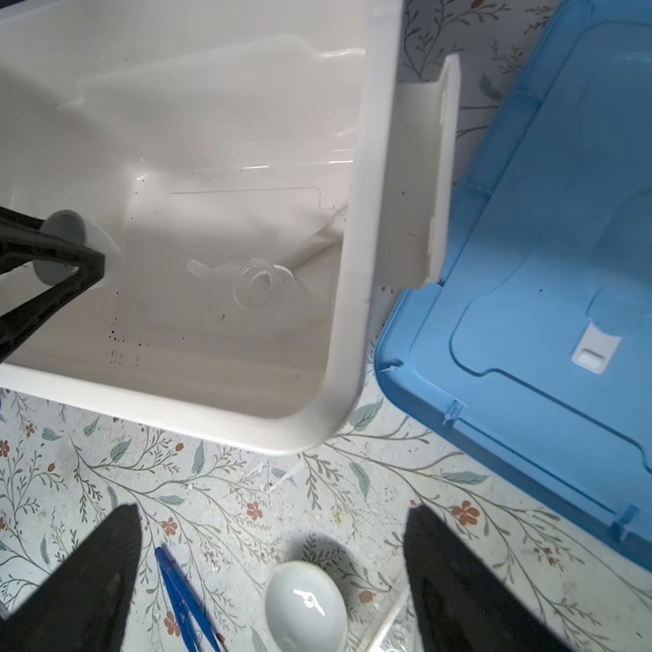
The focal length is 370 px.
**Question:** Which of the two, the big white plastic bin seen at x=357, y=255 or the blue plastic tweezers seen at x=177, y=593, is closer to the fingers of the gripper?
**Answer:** The big white plastic bin.

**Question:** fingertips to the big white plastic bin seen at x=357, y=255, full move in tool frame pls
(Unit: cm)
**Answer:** Right by 3.3cm; up by 4.5cm; forward by 7.0cm.

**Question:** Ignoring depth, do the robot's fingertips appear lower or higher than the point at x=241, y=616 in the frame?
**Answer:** Higher.

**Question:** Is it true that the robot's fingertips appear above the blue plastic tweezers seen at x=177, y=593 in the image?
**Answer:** Yes.

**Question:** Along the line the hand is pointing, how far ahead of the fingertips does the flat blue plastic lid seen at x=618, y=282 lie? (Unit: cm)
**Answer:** 16.0cm.

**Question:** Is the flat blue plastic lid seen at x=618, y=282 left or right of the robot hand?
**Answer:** Right.

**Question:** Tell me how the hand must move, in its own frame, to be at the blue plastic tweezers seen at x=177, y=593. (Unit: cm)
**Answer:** Left by 8.1cm; down by 26.1cm; forward by 12.5cm.

